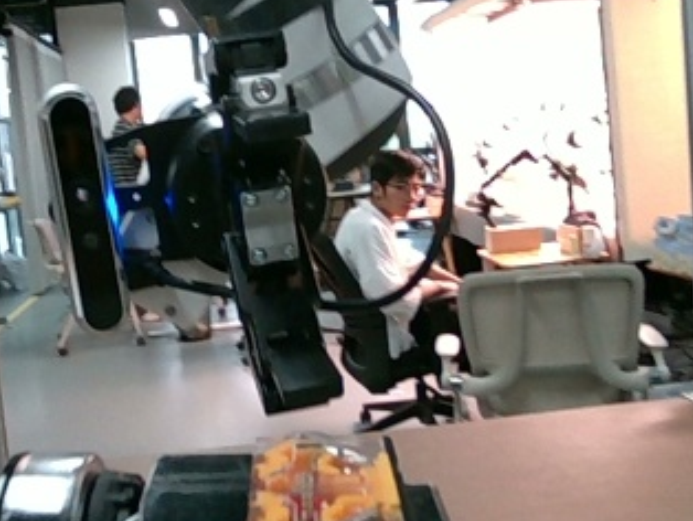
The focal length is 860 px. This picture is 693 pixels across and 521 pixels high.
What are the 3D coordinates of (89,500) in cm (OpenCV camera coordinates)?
(-4.1, 3.8, 13.5)

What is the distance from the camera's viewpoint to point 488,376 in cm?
215.8

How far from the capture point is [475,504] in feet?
3.746

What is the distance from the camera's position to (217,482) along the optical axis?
0.140m

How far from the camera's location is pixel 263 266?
40.6cm

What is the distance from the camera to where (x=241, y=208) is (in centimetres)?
40.3

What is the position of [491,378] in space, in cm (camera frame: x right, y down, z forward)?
(34.5, 28.4, 215.1)

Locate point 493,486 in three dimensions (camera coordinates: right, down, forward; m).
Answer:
(0.193, 0.302, 1.194)

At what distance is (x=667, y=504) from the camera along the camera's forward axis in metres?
1.107

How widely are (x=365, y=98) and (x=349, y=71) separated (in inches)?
0.66

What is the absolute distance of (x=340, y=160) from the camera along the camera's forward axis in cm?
47.2

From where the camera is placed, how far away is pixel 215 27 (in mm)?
449

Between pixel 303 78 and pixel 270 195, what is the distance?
84 mm

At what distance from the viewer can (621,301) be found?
212.0 centimetres
